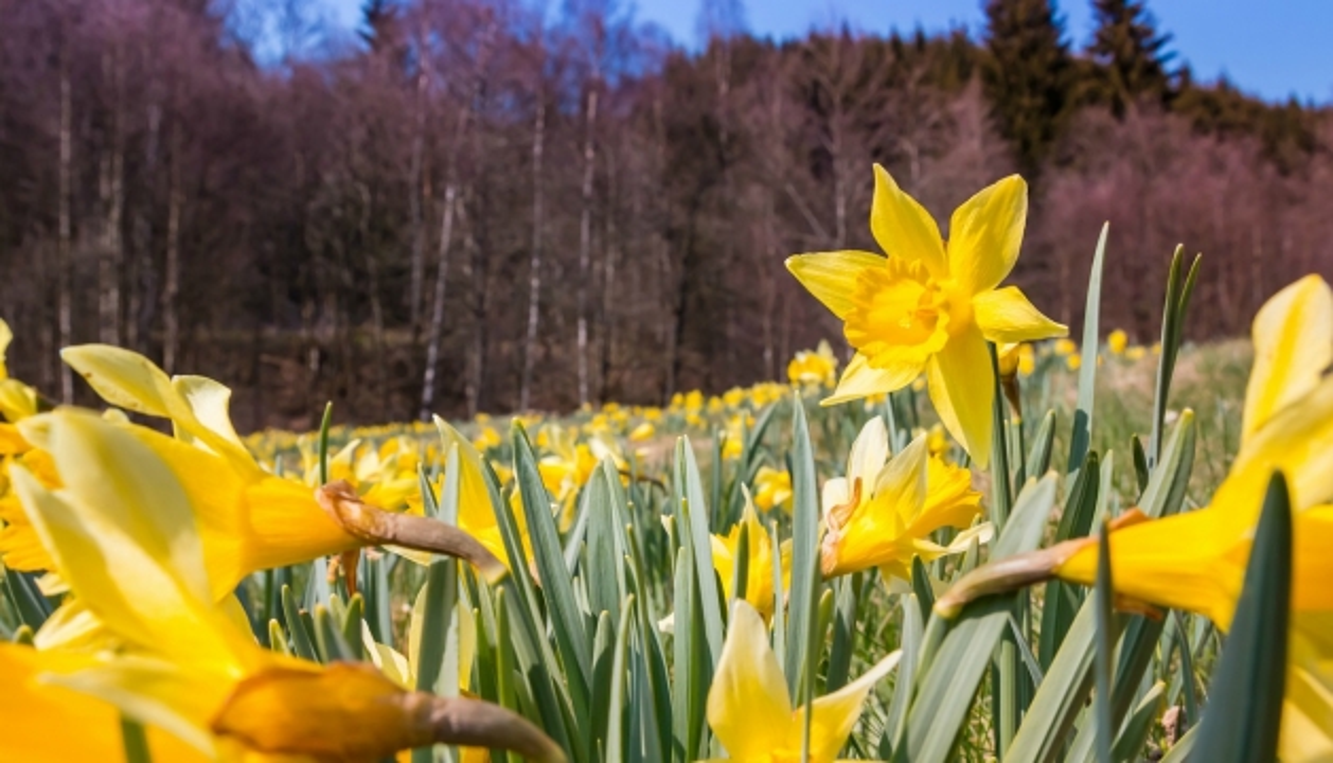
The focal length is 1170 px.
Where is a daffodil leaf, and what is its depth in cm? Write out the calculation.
Location: (1088, 359)
Endpoints: (1075, 471), (1103, 225)
Apparent size = sqrt((1103 - 1075)**2 + (471 - 225)**2) = 248 px
Real size ~ 6.2 cm
Depth = focal length * real size / apparent size = 1170 * 6.2 / 248 = 29.2 cm
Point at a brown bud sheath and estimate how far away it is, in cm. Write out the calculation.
Location: (405, 530)
Endpoints: (316, 497), (507, 571)
Apparent size = sqrt((507 - 316)**2 + (571 - 497)**2) = 205 px
Real size ~ 3.8 cm
Depth = focal length * real size / apparent size = 1170 * 3.8 / 205 = 21.7 cm
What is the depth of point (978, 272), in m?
0.299
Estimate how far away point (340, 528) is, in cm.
22.0
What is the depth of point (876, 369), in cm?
32.0
